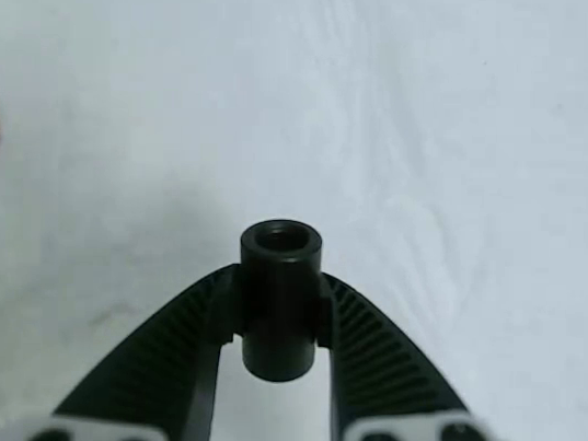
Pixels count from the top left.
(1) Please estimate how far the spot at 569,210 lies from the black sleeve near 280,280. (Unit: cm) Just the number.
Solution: 12.0
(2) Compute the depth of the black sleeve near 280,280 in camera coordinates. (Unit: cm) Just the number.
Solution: 12.0
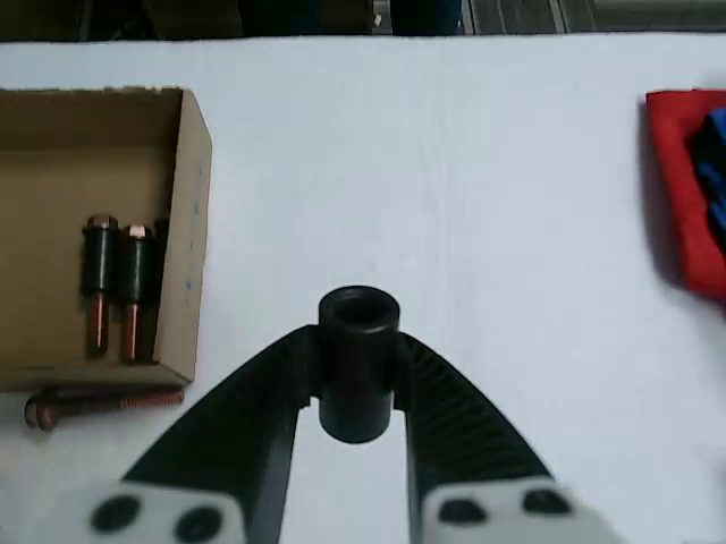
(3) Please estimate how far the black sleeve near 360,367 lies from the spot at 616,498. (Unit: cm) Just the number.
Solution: 21.3
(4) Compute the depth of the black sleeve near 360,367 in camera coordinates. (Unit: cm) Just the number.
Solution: 12.9
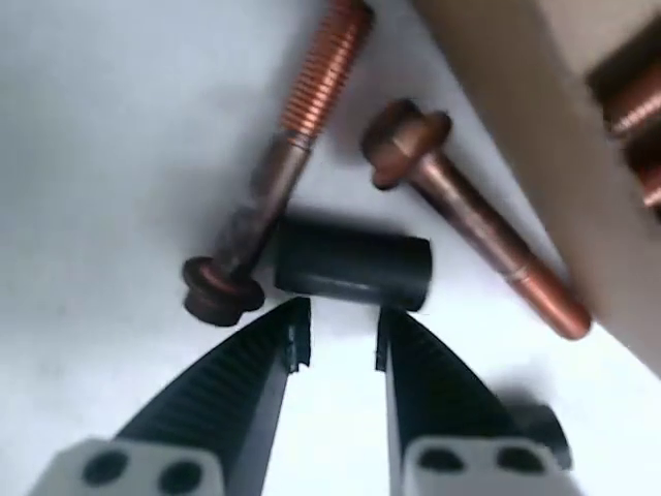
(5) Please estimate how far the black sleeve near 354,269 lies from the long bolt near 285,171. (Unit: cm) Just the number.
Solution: 2.9
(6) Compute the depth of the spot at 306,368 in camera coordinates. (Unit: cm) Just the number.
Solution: 13.5
